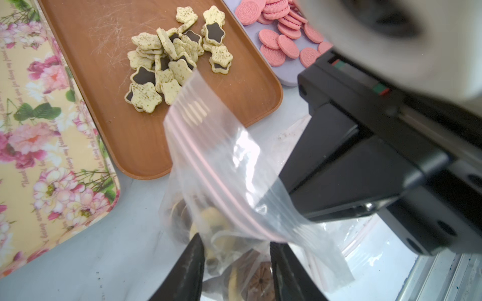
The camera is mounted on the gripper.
### Does reaching the floral tray at <61, 188> mean moving the hand left or right?
left

### Robot, how far are your fingertips from the brown tray at <94, 27>? Write numbers in words.
two hundred ninety-four millimetres

### What translation, sideways and vertical only, points the jaws at the lilac tray at <287, 72>? Write numbers in words.
right: seventy-five millimetres; up: sixty-six millimetres

